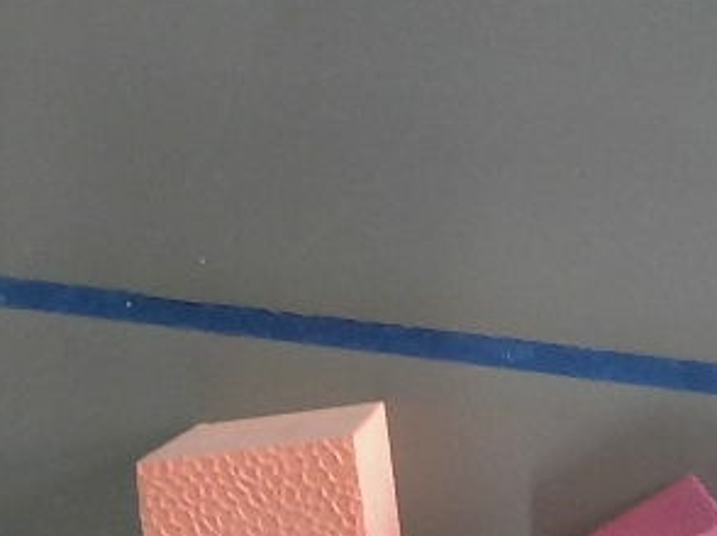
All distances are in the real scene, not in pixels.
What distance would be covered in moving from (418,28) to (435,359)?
0.348 feet

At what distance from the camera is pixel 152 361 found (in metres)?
0.372

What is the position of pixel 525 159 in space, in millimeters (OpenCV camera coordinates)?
(53, -34, 354)

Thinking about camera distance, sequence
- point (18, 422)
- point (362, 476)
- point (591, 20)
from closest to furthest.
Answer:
point (362, 476) → point (591, 20) → point (18, 422)

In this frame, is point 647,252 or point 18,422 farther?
point 18,422

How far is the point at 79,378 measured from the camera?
0.376 m

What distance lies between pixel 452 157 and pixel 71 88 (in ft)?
0.413

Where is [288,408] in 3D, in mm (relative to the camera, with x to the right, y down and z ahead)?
(-22, 44, 367)

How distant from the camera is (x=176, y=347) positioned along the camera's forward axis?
1.217 feet

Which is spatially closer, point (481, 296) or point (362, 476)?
point (362, 476)

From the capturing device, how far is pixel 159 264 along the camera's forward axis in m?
0.371

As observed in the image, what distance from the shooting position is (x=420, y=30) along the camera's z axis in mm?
357

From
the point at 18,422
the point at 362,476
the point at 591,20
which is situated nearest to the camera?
the point at 362,476

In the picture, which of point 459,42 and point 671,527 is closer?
point 671,527

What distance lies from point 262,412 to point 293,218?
63 mm

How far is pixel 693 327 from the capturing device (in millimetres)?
348

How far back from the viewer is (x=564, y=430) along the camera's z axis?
355 mm

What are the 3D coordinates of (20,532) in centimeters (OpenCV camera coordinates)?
(-10.7, 8.4, 38.0)

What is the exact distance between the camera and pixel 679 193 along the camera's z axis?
1.140ft

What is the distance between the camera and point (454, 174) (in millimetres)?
357

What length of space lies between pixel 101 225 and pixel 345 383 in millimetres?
94

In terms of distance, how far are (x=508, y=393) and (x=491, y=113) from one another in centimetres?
8.9

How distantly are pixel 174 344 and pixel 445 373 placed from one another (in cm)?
8.7
